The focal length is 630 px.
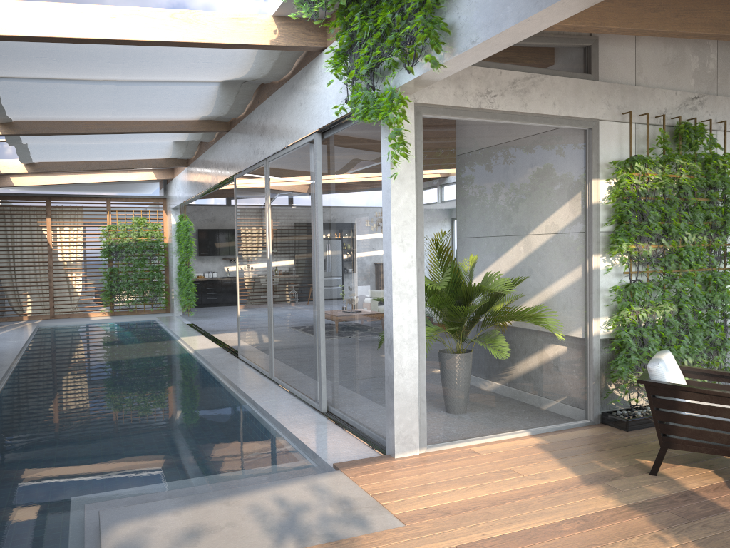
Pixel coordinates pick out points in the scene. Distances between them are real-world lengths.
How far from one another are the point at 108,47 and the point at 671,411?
18.0 feet

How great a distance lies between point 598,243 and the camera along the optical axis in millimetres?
5498

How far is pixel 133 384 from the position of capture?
7992 millimetres

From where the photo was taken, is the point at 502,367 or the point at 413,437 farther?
the point at 502,367

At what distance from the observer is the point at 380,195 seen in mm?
5038

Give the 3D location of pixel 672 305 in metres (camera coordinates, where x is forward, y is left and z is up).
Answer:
(5.71, -2.78, -0.29)

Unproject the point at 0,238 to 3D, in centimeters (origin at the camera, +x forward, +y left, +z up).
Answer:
(1547, 892, 86)

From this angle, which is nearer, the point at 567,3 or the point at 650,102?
the point at 567,3

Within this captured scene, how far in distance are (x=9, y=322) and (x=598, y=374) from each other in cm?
1442

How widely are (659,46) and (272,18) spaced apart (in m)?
3.51

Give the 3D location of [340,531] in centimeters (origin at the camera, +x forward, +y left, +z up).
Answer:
(353, 14, -143)

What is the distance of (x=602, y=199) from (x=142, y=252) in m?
13.6

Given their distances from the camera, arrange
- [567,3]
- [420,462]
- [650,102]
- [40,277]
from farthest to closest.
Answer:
[40,277] → [650,102] → [420,462] → [567,3]

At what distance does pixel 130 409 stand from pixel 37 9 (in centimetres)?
395

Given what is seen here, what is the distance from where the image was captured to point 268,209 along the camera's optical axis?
774 cm

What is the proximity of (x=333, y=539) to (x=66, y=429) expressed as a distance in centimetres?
370

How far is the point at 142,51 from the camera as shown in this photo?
5.86 metres

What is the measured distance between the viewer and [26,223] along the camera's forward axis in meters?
16.1

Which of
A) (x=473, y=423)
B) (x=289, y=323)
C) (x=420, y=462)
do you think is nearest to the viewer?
(x=420, y=462)

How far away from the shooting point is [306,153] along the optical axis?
6.38 metres

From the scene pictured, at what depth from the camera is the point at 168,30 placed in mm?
5220

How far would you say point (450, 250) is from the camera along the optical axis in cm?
494

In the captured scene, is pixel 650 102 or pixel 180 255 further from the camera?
pixel 180 255
